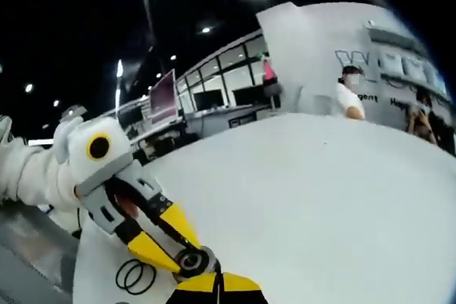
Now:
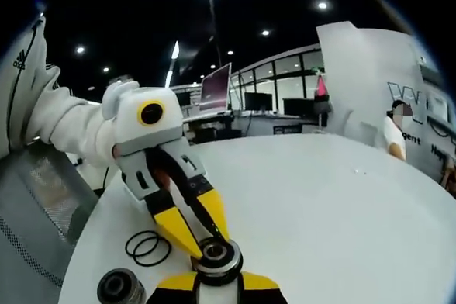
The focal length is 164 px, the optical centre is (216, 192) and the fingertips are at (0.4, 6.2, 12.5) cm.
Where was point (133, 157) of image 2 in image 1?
[94, 193]
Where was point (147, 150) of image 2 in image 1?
[105, 183]
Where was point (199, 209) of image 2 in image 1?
[165, 226]
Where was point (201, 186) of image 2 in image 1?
[161, 204]
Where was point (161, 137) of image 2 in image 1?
[114, 167]
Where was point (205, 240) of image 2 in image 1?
[180, 254]
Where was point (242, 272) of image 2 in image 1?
[222, 274]
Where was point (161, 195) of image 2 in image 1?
[128, 224]
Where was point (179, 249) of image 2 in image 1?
[161, 269]
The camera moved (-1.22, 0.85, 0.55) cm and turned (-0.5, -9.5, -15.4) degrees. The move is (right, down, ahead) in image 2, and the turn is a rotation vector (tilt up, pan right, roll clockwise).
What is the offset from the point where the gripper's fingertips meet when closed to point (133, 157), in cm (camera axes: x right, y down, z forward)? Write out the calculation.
Match in image 1: (94, 193)
Lens distortion: too large to triangulate
Estimated depth ≈ 14.5 cm
Right of the camera ≈ -8.2 cm
Down from the camera ≈ -3.5 cm
Offset = (right, down, depth) − fingertips = (-8.2, -3.5, 14.5) − (0.4, 6.2, 12.5) = (-8.6, -9.7, 2.0) cm
Between the fingers? no
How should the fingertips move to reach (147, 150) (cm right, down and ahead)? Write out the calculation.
Match in image 1: (105, 183)
Lens distortion: too large to triangulate
Estimated depth ≈ 15.6 cm
Right of the camera ≈ -7.2 cm
Down from the camera ≈ -4.3 cm
Offset = (right, down, depth) − fingertips = (-7.2, -4.3, 15.6) − (0.4, 6.2, 12.5) = (-7.6, -10.5, 3.1) cm
Between the fingers? no
